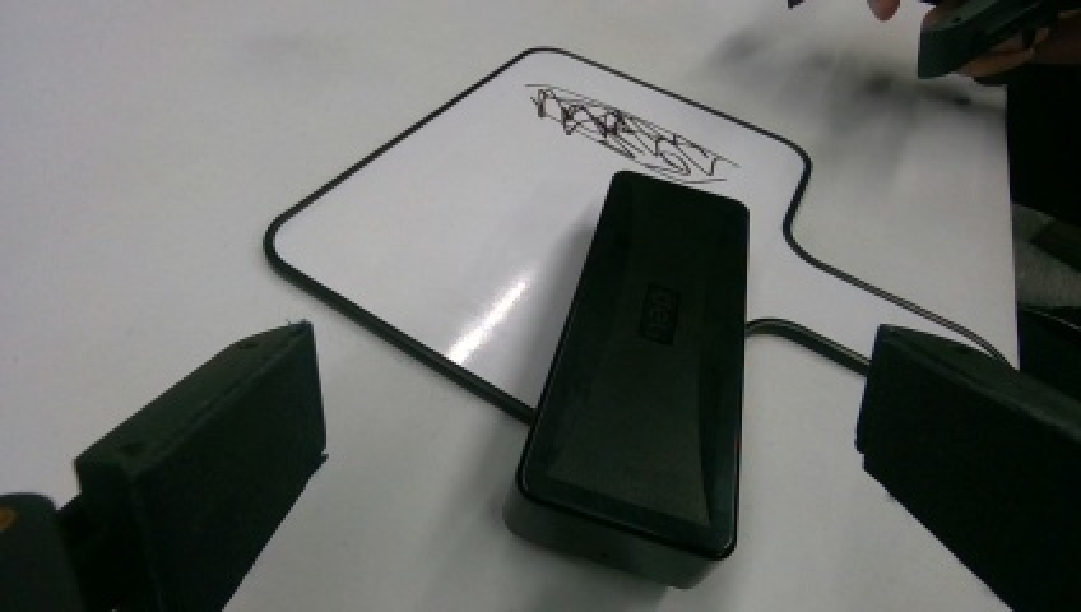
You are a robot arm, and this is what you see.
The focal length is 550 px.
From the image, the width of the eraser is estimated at 4.7 cm.
